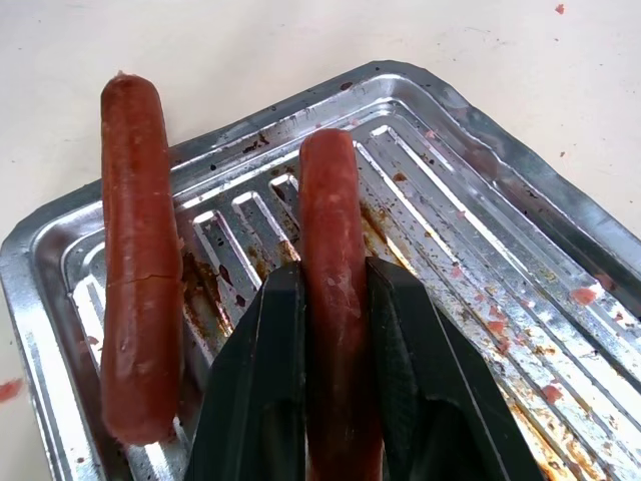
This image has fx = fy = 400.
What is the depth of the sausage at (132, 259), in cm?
9.7
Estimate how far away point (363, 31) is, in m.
0.171
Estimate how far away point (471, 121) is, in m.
0.131
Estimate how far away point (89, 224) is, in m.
0.116
